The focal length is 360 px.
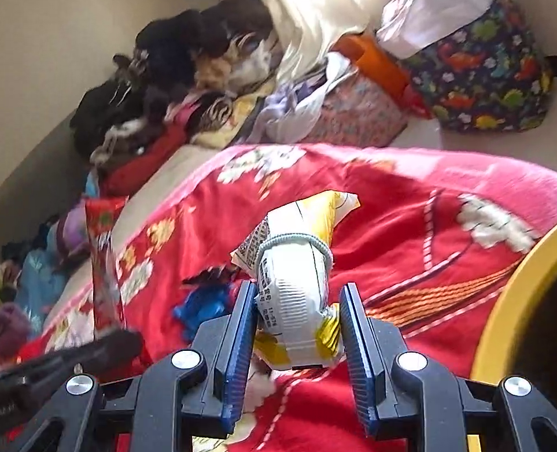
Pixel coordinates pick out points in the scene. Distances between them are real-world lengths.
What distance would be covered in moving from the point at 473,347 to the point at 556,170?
0.929m

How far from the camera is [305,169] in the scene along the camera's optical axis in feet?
1.575

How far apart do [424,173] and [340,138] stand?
110.4 cm

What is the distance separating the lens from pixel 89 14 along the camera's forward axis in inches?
78.85

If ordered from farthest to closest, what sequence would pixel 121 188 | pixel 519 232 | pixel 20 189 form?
pixel 20 189
pixel 121 188
pixel 519 232

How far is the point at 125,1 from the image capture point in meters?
2.076

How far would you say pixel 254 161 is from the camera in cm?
73.7

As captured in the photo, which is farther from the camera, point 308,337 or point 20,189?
point 20,189

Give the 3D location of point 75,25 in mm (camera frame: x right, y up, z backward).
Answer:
(-1521, 1433, -1984)

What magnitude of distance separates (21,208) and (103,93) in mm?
958

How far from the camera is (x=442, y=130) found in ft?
4.276

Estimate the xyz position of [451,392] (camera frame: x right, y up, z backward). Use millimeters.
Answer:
(38, -38, -66)

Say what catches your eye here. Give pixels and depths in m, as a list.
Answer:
- rolled white-and-yellow snack bag (296, 283): 0.115 m

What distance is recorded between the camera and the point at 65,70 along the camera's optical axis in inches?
80.20

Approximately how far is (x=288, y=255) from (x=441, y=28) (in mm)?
1069

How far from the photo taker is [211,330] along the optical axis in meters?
0.100

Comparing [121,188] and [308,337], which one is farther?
[121,188]

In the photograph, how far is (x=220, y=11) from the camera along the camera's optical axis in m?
1.752
